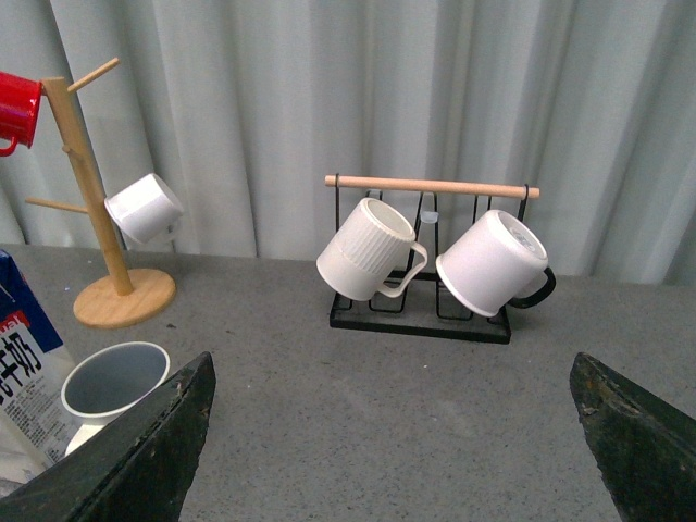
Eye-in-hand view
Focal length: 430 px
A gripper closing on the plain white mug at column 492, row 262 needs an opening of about 10.9 cm.
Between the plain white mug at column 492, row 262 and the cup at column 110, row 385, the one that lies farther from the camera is the plain white mug.
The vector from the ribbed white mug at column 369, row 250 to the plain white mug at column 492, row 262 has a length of 12.9 cm.
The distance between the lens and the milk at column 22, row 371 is 32.3 cm.
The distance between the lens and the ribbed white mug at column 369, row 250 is 47.2 cm.
